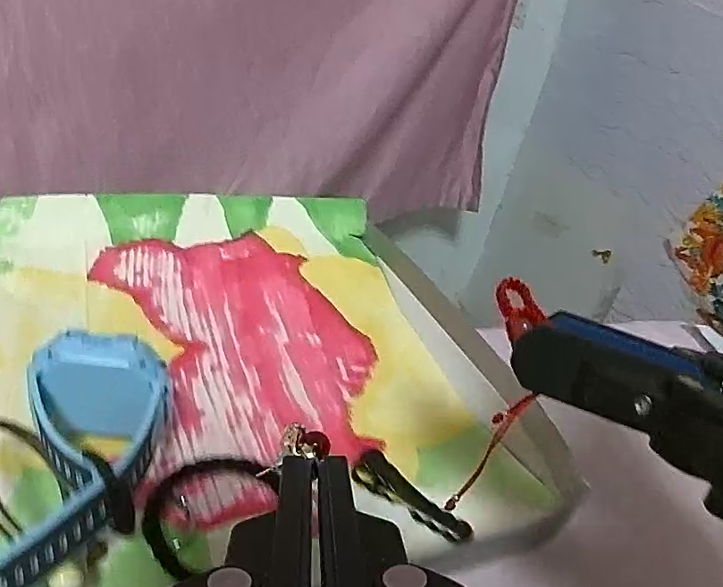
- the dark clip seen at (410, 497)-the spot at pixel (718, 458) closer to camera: spot at pixel (718, 458)
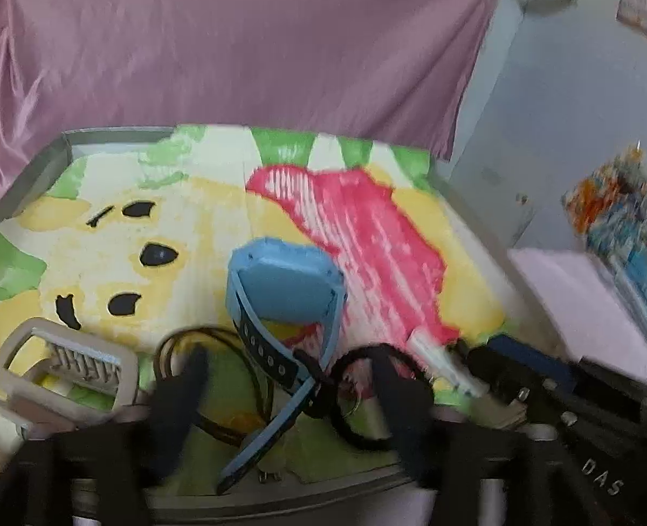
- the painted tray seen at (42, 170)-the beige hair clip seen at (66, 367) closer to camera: beige hair clip
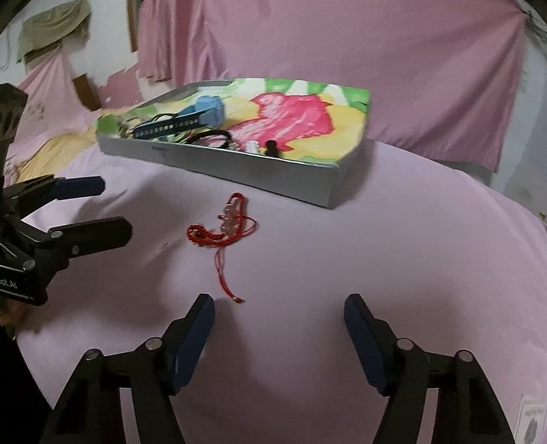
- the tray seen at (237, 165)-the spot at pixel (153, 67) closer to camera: tray seen at (237, 165)
